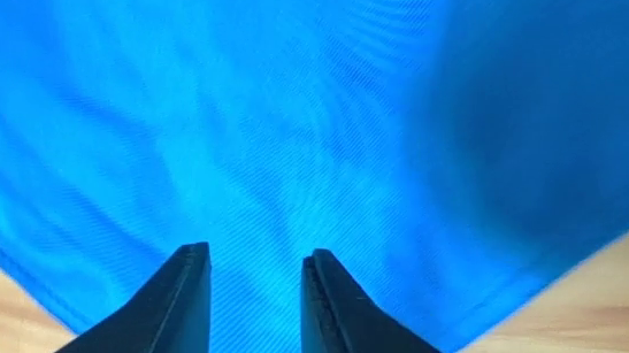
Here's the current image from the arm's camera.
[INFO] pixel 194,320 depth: 11.4 cm
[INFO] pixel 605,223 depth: 15.8 cm
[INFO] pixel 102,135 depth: 20.5 cm
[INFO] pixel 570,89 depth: 14.6 cm
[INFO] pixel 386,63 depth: 15.9 cm
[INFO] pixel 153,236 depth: 21.7 cm
